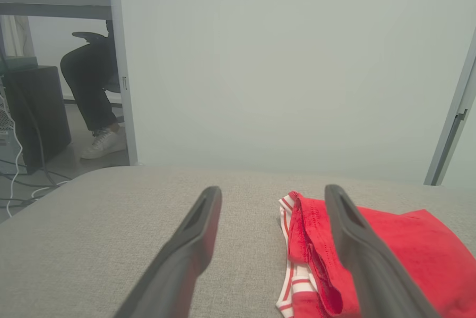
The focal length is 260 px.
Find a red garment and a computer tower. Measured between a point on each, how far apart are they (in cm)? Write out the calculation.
Red garment: at (458, 286), depth ~ 24.3 cm
Computer tower: at (28, 86), depth ~ 120.4 cm
Offset across the image ~ 147.2 cm
Depth offset = 120.4 - 24.3 = 96.1 cm
Straight-line distance = sqrt(offset across the image**2 + depth offset**2) = sqrt(147.2**2 + 96.1**2) = 175.8 cm
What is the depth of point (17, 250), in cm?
28.9
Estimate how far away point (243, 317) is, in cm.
23.5
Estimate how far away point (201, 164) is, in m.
0.851
